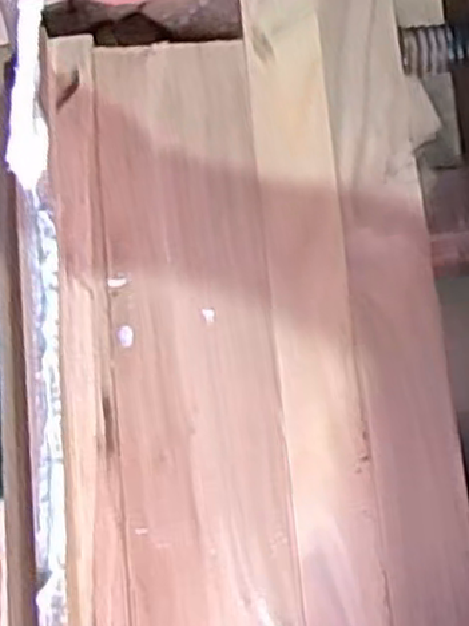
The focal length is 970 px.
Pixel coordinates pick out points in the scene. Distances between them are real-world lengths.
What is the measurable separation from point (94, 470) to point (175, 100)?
0.732 ft

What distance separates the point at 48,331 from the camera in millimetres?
506

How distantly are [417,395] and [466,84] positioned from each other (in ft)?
0.694

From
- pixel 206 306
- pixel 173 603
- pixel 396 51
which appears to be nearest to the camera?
pixel 173 603

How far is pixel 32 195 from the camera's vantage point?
531mm

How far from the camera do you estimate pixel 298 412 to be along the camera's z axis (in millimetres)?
528

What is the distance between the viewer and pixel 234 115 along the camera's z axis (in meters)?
0.584

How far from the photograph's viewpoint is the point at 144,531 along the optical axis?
503mm

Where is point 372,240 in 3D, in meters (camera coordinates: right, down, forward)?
(0.079, -0.041, 0.566)

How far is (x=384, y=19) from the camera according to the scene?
61.8 centimetres

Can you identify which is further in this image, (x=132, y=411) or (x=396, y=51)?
(x=396, y=51)

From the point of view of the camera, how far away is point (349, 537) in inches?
19.92

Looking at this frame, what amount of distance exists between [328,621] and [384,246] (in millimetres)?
214

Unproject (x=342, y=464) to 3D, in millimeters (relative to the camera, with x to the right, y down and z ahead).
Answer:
(58, 82, 519)

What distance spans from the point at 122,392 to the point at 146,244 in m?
0.088

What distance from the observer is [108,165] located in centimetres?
56.8

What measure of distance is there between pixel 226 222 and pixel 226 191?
0.019 m

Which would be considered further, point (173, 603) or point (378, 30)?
point (378, 30)

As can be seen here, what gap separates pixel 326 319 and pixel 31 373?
16.7 cm

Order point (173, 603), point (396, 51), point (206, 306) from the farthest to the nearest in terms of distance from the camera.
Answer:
point (396, 51) > point (206, 306) > point (173, 603)

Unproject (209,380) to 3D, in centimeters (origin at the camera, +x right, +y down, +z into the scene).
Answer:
(-1.4, 3.8, 53.2)

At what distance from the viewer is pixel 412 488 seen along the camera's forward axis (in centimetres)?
51.6

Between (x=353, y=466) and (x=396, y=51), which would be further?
(x=396, y=51)
